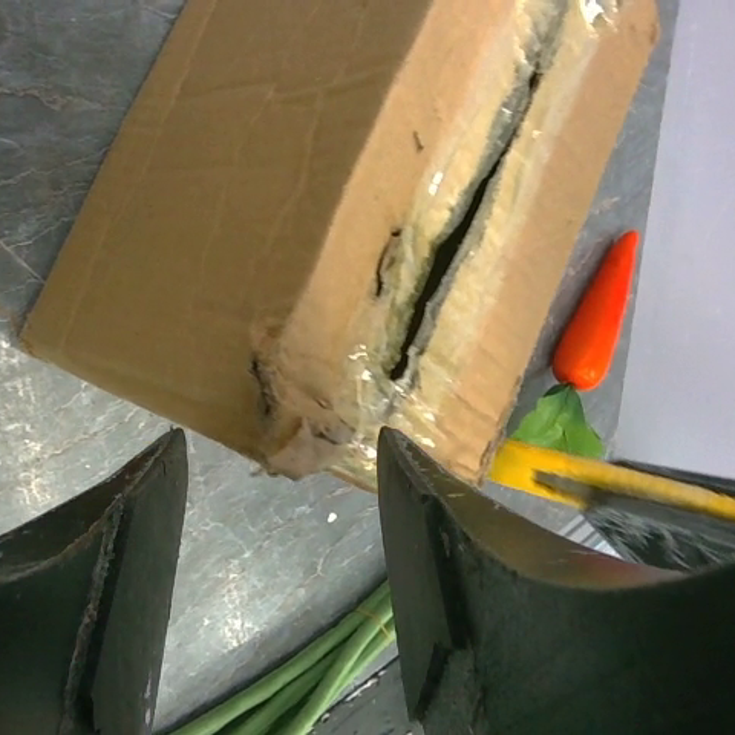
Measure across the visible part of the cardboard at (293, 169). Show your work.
True size ~ 17.0 cm
Endpoints: (134, 107), (560, 274)
Apparent size = sqrt((560 - 134)**2 + (274 - 107)**2) = 458 px
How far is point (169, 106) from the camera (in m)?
0.212
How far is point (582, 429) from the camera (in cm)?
50.8
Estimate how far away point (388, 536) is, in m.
0.130
